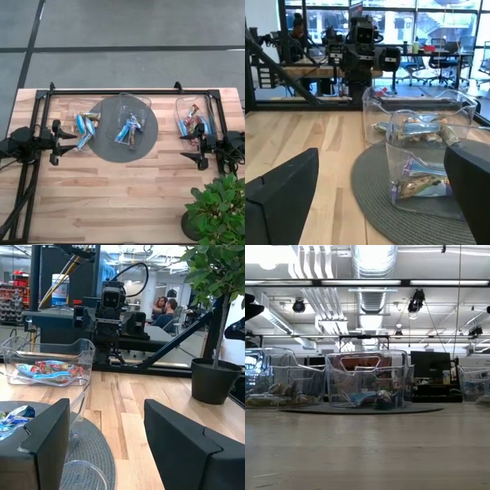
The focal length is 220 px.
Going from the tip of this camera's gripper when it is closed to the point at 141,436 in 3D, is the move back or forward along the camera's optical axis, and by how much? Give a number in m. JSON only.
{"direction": "forward", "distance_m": 0.280}

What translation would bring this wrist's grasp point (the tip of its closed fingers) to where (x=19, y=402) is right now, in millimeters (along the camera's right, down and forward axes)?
(-197, 50, 306)

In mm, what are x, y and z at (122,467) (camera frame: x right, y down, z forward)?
(0, 140, 311)

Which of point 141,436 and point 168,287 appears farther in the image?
point 168,287

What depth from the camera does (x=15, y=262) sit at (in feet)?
12.630

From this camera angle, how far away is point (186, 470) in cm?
7.3

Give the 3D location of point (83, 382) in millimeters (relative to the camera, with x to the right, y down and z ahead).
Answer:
(-96, 37, 530)

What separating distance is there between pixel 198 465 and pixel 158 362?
2.401 ft

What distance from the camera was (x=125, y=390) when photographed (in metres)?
0.555

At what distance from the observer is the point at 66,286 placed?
1.339 m

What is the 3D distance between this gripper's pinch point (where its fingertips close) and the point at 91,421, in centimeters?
30.6

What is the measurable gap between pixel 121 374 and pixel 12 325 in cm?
409.1

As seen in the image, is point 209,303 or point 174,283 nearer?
point 209,303

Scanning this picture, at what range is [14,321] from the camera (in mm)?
4035

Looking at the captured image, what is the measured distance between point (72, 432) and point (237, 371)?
1.333ft

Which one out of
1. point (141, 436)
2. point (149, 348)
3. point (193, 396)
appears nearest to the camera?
point (141, 436)

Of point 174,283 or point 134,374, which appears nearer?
point 134,374

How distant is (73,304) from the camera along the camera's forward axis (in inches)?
53.08

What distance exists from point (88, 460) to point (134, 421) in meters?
0.150

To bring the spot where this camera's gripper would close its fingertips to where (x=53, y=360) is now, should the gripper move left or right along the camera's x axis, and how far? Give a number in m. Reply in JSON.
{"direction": "left", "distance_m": 0.180}

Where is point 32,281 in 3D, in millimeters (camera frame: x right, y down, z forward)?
(-454, -436, 1063)

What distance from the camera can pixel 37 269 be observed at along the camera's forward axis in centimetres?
105.4

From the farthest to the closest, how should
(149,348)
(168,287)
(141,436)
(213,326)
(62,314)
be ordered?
1. (168,287)
2. (62,314)
3. (149,348)
4. (213,326)
5. (141,436)

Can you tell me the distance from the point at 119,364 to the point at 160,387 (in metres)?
0.175

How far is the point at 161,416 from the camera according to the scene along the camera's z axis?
0.292ft

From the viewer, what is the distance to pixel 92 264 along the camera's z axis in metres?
1.285

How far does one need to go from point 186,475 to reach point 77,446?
0.279 metres
